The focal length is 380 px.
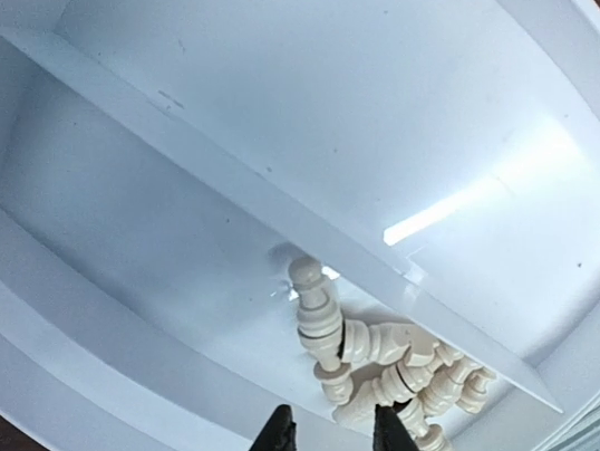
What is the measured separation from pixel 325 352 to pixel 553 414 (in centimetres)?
11.0

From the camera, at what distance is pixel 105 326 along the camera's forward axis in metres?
0.131

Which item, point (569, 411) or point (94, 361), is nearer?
point (569, 411)

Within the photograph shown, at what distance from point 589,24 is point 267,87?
99 millimetres

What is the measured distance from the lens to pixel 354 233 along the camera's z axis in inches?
5.15

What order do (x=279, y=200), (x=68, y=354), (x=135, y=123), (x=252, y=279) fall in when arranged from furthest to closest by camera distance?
1. (x=68, y=354)
2. (x=252, y=279)
3. (x=279, y=200)
4. (x=135, y=123)

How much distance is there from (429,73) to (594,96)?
0.063 metres

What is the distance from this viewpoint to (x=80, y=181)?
0.128 meters

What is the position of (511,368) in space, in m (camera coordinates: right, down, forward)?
(0.084, 0.058, 0.127)

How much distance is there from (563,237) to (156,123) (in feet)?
0.514

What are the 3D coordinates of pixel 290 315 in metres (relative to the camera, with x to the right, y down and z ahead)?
(-0.004, 0.035, 0.143)

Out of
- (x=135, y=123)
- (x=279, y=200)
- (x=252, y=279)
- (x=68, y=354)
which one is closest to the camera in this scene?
(x=135, y=123)

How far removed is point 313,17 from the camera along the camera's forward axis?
0.106m

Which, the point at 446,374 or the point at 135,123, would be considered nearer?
the point at 135,123

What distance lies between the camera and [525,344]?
0.479 ft

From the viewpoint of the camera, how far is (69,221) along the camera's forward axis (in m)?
0.134

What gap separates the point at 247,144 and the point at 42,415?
0.547 ft

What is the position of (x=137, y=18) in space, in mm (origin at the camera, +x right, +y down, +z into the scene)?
(-56, -70, 107)

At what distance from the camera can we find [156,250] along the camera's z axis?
0.448 feet

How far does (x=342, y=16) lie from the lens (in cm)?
10.6

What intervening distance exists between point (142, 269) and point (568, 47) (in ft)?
0.564

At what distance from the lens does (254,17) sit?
0.107m

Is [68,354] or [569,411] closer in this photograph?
[569,411]
